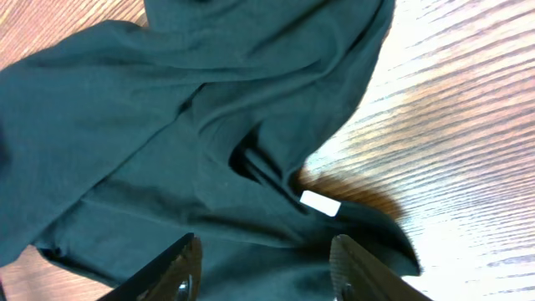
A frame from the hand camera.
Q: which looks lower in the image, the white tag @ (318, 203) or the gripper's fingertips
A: the gripper's fingertips
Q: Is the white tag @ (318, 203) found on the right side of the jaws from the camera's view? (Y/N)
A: Y
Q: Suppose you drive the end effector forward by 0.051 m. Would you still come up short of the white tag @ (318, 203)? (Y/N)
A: Y
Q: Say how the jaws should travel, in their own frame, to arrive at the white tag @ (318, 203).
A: 0.043 m right, 0.060 m down, 0.111 m forward
